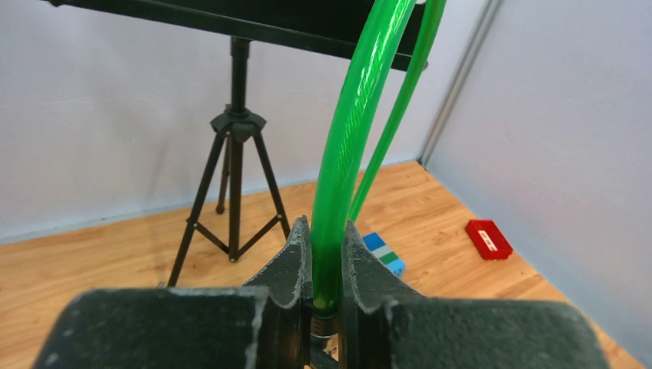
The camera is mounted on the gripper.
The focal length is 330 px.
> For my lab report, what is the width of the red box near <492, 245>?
about 10.6 cm
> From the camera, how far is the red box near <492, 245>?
about 76.3 cm
